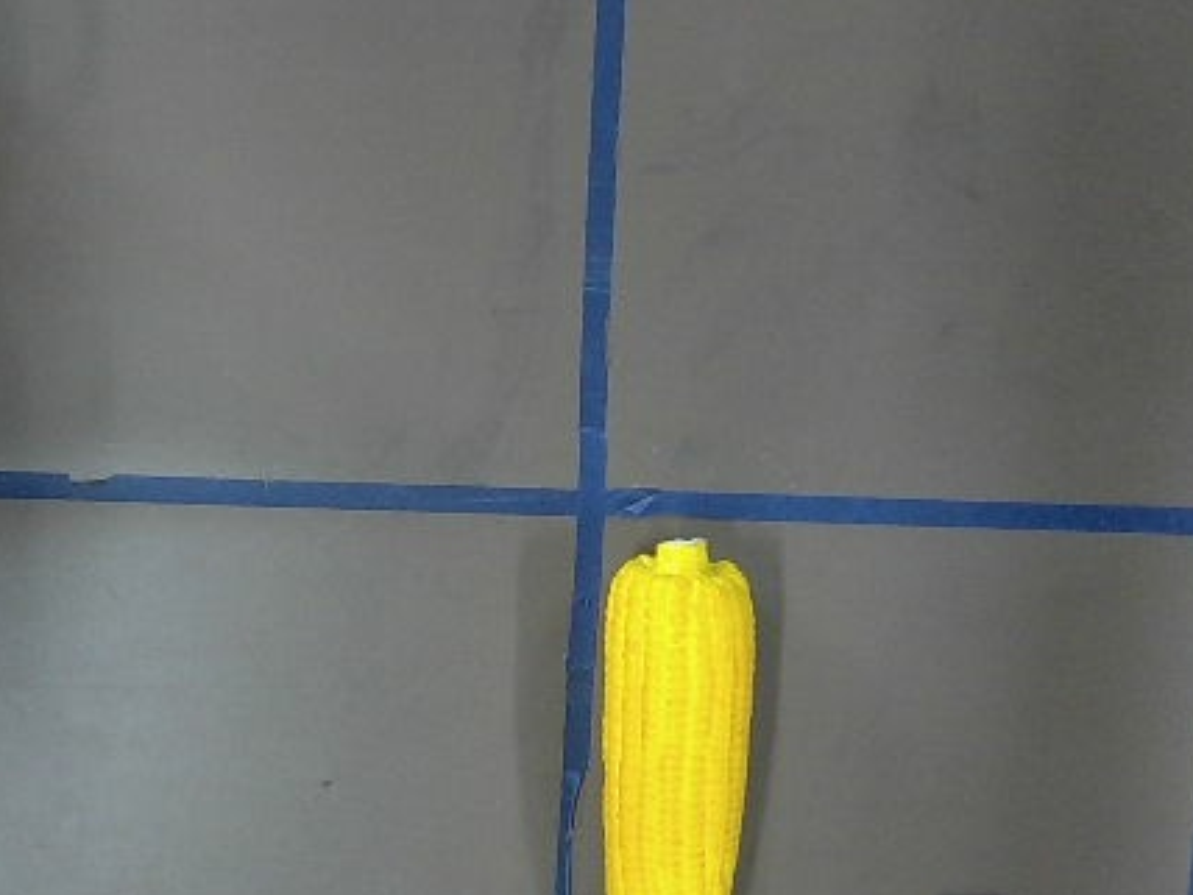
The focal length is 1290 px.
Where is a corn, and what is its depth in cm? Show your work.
Position in the image: (681, 634)
Opposite edges: (604, 795), (743, 799)
Size in the image = √((743 - 604)² + (799 - 795)²) = 139 px
Actual size ≈ 4.7 cm
Depth = focal length · actual size / size in the image = 1290 · 4.7 / 139 = 43.6 cm
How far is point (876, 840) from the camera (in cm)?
47.9
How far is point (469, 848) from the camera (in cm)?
48.2
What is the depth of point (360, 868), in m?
0.483
